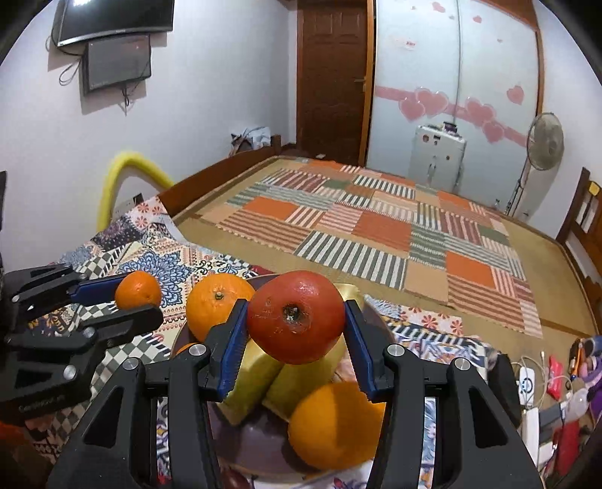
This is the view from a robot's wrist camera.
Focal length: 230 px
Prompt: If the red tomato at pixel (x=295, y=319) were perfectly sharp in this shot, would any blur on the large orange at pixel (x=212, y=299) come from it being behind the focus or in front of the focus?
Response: behind the focus

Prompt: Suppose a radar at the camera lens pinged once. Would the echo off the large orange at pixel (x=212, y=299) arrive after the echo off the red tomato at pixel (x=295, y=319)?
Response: yes

